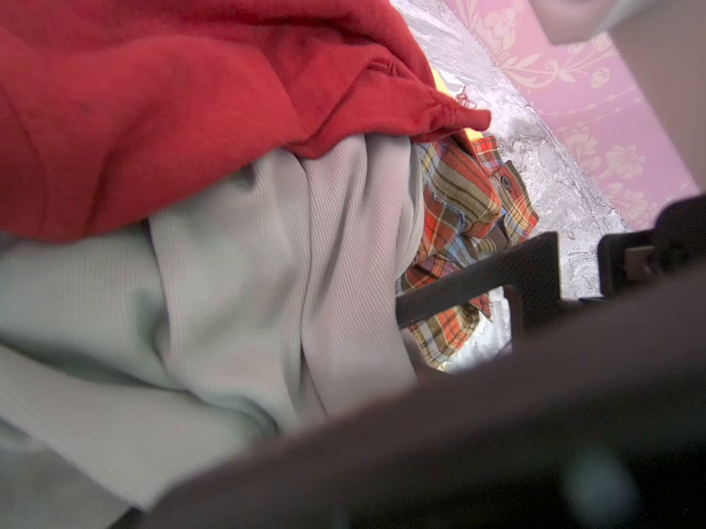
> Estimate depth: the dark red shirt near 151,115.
2.9 inches
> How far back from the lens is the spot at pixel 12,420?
2.6 inches
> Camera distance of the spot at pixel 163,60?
3.1 inches
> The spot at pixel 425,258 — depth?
7.3 inches
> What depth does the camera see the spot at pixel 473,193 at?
7.5 inches
